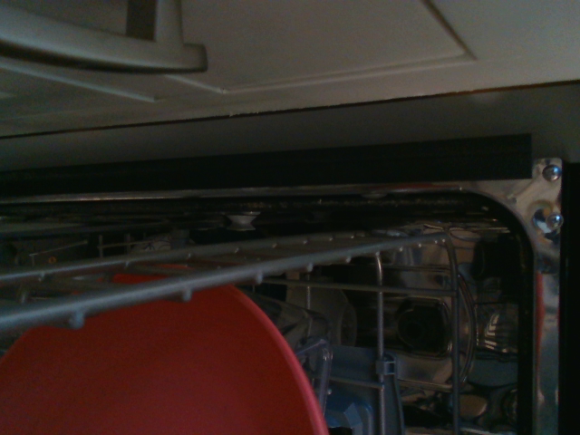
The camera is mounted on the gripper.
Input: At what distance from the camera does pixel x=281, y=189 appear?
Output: 383 mm
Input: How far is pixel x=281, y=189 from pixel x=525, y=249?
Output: 160 mm
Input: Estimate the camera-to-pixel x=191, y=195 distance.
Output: 427 mm
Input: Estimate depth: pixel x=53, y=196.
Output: 489 mm
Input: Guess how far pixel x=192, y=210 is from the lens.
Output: 456 mm
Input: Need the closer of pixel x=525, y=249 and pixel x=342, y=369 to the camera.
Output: pixel x=525, y=249
